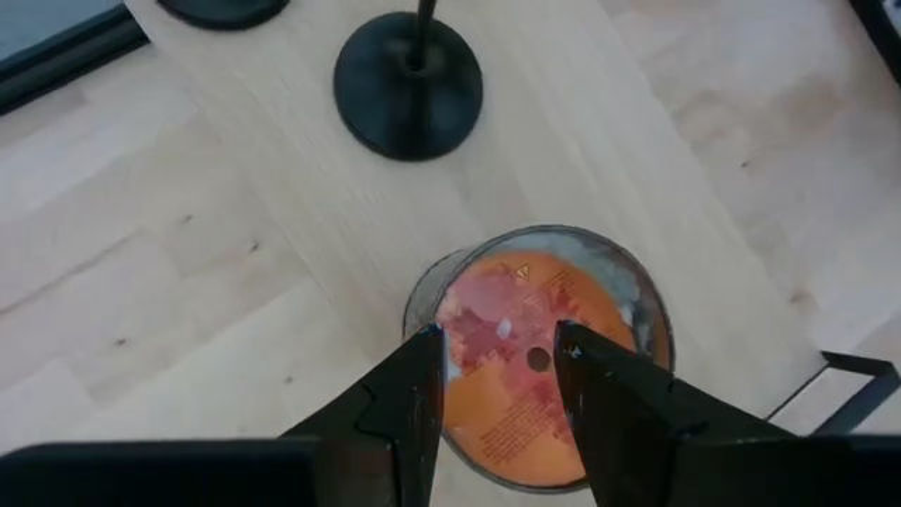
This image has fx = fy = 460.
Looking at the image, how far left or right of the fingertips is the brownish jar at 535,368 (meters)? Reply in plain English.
My estimate is 0.013 m to the right.
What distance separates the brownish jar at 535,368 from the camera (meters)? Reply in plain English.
I'd say 0.129 m.
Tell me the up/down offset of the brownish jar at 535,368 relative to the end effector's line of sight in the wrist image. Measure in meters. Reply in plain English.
Roughly 0.018 m down.
